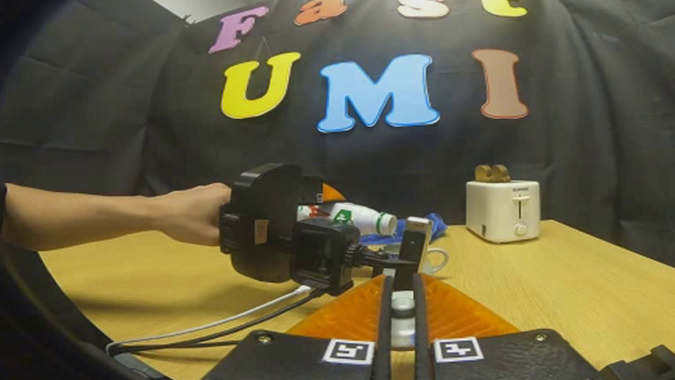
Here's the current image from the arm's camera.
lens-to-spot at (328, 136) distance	81.3 centimeters
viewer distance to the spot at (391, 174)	77.9 centimeters
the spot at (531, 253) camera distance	38.5 centimeters
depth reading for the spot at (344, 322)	9.4 centimeters
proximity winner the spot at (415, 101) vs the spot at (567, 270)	The spot at (567, 270)
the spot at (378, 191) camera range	79.5 centimeters
